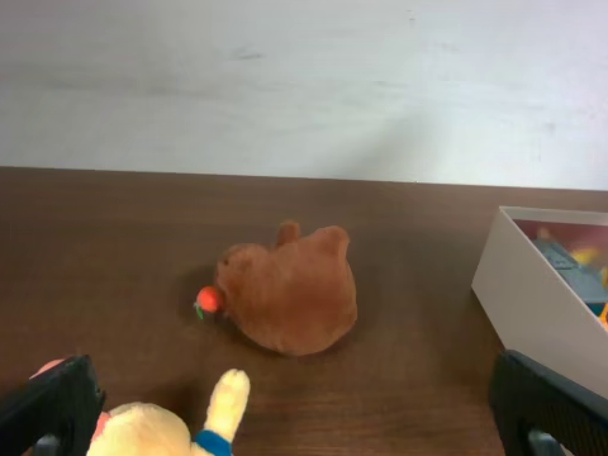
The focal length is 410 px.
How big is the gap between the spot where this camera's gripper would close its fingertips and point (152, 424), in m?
0.14

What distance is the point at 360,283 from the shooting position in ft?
1.35

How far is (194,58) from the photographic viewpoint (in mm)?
539

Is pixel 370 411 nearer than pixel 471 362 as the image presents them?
Yes

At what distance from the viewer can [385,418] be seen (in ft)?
0.92

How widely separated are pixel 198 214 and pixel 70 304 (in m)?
0.19

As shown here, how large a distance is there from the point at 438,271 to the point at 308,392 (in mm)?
212

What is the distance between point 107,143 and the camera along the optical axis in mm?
587

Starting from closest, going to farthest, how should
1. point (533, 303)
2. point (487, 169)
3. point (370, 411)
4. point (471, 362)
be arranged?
point (370, 411) → point (533, 303) → point (471, 362) → point (487, 169)

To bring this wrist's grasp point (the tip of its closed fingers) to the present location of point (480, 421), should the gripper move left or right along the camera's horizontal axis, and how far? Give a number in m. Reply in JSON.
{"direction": "right", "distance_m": 0.124}

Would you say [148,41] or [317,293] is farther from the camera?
[148,41]

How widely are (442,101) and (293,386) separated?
18.14 inches

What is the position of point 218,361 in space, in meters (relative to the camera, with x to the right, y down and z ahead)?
(-0.065, 0.102, 0.313)

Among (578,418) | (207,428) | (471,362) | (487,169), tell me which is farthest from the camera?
(487,169)

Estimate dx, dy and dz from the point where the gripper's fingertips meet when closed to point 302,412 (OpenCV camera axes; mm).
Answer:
(1, 92, 185)

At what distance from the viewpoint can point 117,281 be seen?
38.5 cm

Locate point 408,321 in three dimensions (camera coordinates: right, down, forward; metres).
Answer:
(0.093, 0.083, 0.368)

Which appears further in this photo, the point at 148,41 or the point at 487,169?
the point at 487,169

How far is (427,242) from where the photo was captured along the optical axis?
0.49 metres

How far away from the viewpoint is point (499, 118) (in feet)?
1.98

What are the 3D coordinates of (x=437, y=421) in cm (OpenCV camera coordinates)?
(9.2, 13.3, 28.2)

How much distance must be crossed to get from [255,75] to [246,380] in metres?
0.43

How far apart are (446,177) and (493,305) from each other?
0.32 metres

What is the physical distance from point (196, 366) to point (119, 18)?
0.45 m

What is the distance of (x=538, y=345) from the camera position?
0.30 m

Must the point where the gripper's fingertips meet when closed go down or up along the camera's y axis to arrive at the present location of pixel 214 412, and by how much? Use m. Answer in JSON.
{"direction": "down", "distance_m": 0.065}

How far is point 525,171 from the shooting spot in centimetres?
64.7
